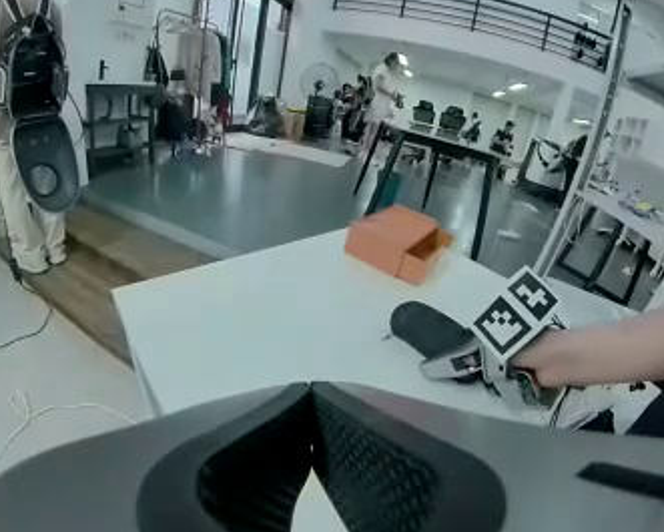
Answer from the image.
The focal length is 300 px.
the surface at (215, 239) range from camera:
1636 millimetres
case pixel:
(428, 324)
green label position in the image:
not visible
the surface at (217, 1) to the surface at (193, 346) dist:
4586 millimetres
